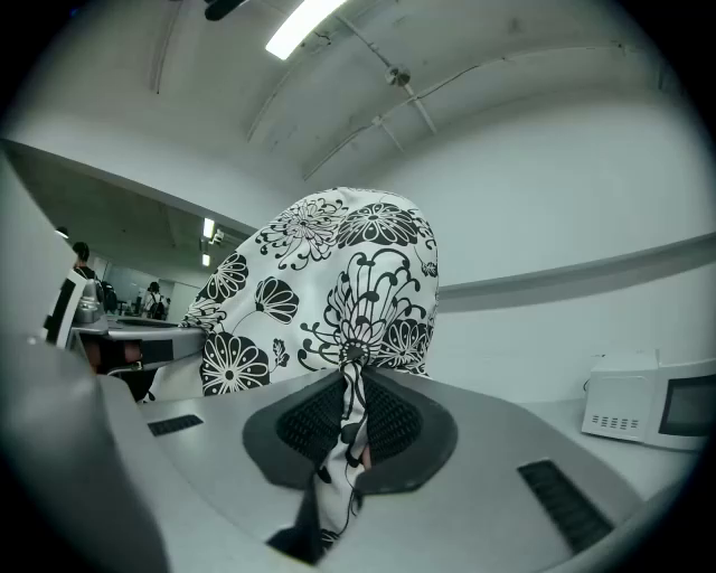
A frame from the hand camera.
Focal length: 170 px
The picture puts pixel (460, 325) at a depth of 533mm.
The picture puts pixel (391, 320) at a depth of 108mm.
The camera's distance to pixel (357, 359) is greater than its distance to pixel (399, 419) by 39mm.
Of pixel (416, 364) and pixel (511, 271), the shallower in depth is pixel (416, 364).
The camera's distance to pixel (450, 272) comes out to 580mm.
